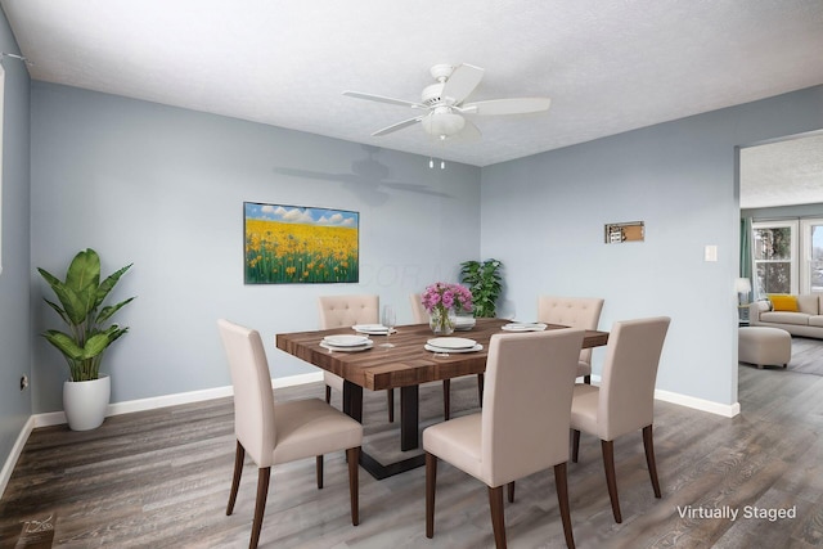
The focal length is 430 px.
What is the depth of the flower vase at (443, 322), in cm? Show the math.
Opposite edges: (440, 309), (440, 335)
Real span ≈ 15.7 cm
Span in pixels = 335 - 309 = 26 px
Depth = focal length * real span / span in pixels = 430 * 15.7 / 26 = 259.7 cm
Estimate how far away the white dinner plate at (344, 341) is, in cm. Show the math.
Opposite edges: (322, 340), (372, 340)
Real span ≈ 25.4 cm
Span in pixels = 372 - 322 = 50 px
Depth = focal length * real span / span in pixels = 430 * 25.4 / 50 = 218.4 cm
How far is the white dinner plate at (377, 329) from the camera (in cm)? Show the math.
Opposite edges: (352, 329), (396, 329)
Real span ≈ 27.0 cm
Span in pixels = 396 - 352 = 44 px
Depth = focal length * real span / span in pixels = 430 * 27.0 / 44 = 263.9 cm
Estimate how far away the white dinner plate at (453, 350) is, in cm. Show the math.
Opposite edges: (424, 348), (483, 348)
Real span ≈ 28.4 cm
Span in pixels = 483 - 424 = 59 px
Depth = focal length * real span / span in pixels = 430 * 28.4 / 59 = 207.0 cm
